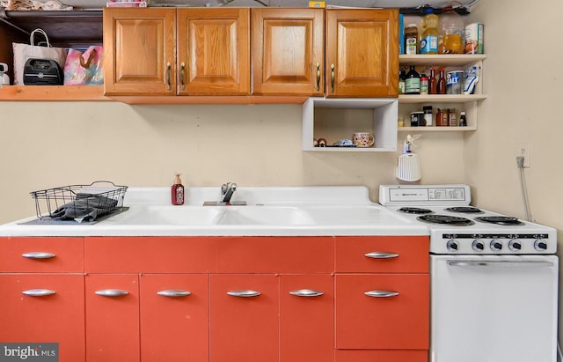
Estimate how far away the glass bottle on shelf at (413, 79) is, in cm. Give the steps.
Edges: (412, 65), (412, 94)
Physical size ≈ 18.0 cm
Apparent size = 94 - 65 = 29 px
Focal length ≈ 330 px
Distance = focal length * physical size / apparent size = 330 * 18.0 / 29 = 204.8 cm
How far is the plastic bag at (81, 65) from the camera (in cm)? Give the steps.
Edges: (91, 45), (91, 84)
Physical size ≈ 25.0 cm
Apparent size = 84 - 45 = 39 px
Distance = focal length * physical size / apparent size = 330 * 25.0 / 39 = 211.5 cm
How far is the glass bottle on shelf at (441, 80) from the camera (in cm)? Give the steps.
Edges: (440, 67), (441, 94)
Physical size ≈ 17.3 cm
Apparent size = sqrt((441 - 440)^2 + (94 - 67)^2) = 27 px
Distance = focal length * physical size / apparent size = 330 * 17.3 / 27 = 211.4 cm
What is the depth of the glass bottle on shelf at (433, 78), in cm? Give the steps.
Edges: (433, 66), (432, 94)
Physical size ≈ 17.7 cm
Apparent size = sqrt((433 - 432)^2 + (94 - 66)^2) = 28 px
Distance = focal length * physical size / apparent size = 330 * 17.7 / 28 = 208.6 cm
